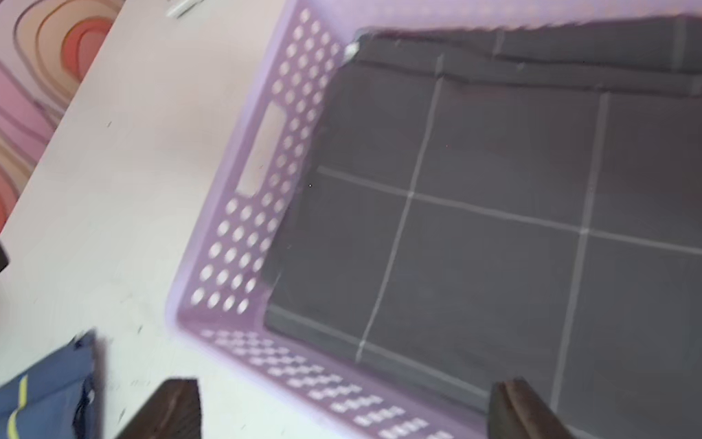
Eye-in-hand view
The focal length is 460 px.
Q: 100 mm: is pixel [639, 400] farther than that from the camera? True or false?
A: true
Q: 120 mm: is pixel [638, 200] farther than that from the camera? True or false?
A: true
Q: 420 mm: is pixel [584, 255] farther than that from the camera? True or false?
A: false
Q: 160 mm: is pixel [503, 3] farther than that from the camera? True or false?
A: true
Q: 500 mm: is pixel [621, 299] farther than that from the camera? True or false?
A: false
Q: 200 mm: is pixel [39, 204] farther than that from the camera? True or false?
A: true
